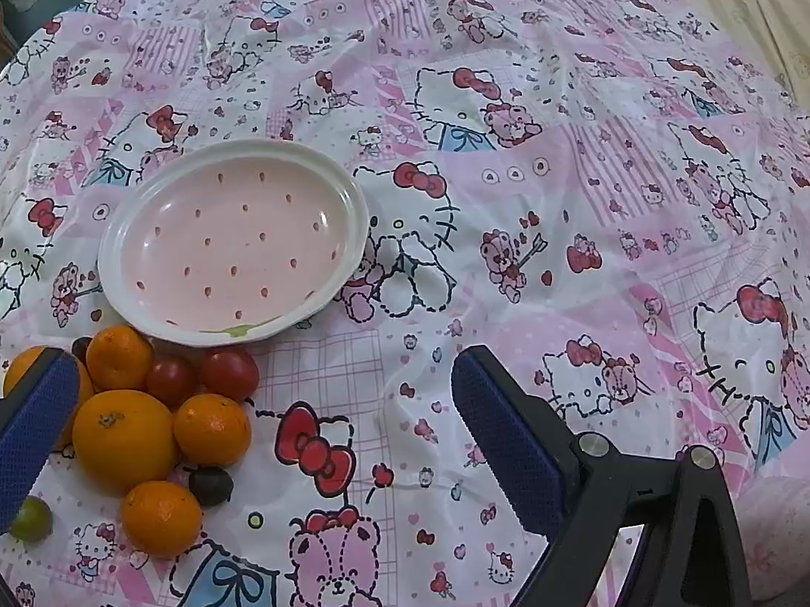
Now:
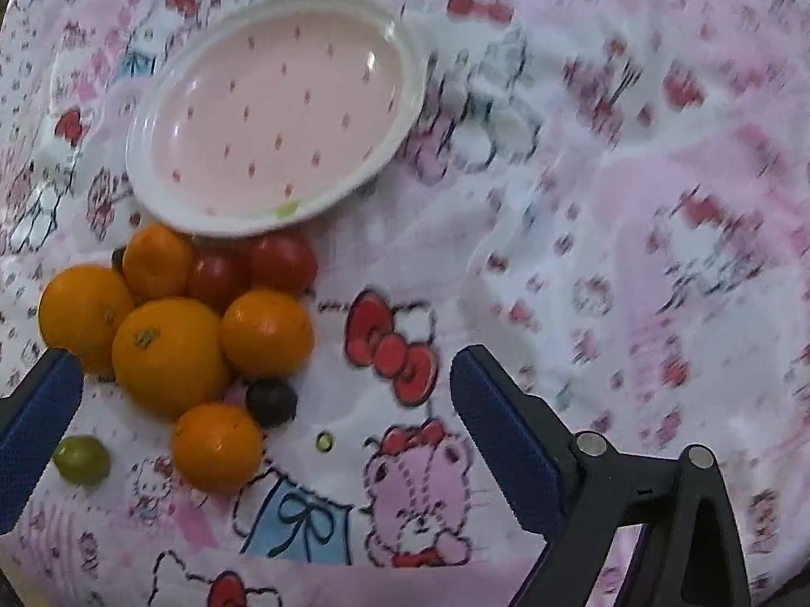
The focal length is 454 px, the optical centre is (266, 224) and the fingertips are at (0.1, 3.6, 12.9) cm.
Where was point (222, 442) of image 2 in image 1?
[170, 512]
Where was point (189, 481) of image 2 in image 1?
[133, 544]
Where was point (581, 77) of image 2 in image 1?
[496, 246]
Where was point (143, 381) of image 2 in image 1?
[103, 455]
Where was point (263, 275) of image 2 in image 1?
[212, 382]
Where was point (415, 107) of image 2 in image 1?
[354, 260]
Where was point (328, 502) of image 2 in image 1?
[257, 568]
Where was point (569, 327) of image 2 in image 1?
[462, 441]
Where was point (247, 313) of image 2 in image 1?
[198, 410]
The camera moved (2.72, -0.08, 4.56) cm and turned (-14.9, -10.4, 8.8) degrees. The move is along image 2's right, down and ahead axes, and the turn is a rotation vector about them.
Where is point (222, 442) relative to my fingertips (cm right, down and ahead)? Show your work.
Same point in image 1: (170, 512)
Lens distortion: too large to triangulate
Estimated depth ≈ 17.3 cm
Right of the camera ≈ -1.8 cm
Down from the camera ≈ 9.1 cm
From the fingertips = (right, down, depth) − fingertips = (-1.8, 9.1, 17.3) − (0.1, 3.6, 12.9) = (-1.9, 5.5, 4.4) cm
Would closing now pinch that exact spot? no
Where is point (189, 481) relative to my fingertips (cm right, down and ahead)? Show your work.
Same point in image 1: (133, 544)
Lens distortion: too large to triangulate
Estimated depth ≈ 17.3 cm
Right of the camera ≈ -3.4 cm
Down from the camera ≈ 11.2 cm
From the fingertips = (right, down, depth) − fingertips = (-3.4, 11.2, 17.3) − (0.1, 3.6, 12.9) = (-3.5, 7.6, 4.4) cm
Would closing now pinch that exact spot? no
